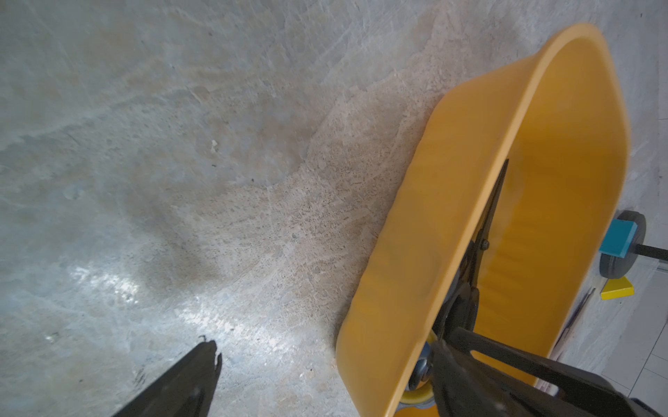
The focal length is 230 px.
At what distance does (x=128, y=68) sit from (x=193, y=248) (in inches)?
2.81

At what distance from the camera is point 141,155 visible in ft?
0.31

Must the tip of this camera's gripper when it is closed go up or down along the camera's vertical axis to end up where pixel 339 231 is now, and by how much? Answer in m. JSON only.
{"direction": "up", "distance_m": 0.043}

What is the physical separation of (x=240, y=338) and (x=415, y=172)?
13.6 cm

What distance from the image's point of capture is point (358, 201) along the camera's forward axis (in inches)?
5.80

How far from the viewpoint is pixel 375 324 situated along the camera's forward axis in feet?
0.41

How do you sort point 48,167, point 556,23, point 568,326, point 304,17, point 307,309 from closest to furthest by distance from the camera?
point 48,167, point 304,17, point 307,309, point 556,23, point 568,326

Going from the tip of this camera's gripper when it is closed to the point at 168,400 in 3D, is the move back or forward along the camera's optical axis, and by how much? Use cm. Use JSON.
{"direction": "back", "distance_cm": 3.0}

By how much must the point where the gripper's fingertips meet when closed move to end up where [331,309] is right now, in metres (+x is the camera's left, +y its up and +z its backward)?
(-0.004, -0.006, -0.060)

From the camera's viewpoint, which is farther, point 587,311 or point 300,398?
point 587,311

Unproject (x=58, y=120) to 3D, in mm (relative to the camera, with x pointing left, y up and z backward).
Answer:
(95, 33, -83)

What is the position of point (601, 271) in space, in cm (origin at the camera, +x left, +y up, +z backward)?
(-45.4, -8.0, -38.3)

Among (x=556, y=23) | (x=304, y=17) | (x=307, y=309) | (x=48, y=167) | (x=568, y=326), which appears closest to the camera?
(x=48, y=167)

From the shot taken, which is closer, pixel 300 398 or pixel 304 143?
pixel 304 143

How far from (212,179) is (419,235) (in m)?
0.10

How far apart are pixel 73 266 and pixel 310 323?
117 millimetres

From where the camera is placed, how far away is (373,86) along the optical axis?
0.443 feet

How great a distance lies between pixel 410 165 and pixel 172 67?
13.2cm

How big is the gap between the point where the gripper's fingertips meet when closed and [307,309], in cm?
5.3

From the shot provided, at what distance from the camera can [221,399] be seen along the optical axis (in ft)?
0.44

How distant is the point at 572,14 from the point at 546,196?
150 millimetres

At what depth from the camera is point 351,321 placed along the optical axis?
0.15 m

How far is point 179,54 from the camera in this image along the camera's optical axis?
0.09m

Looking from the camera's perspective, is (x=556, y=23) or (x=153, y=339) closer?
(x=153, y=339)

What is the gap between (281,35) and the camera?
4.28 inches

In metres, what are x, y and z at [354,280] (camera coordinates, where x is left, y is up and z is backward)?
(-0.020, -0.040, -0.159)

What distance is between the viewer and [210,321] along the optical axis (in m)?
0.12
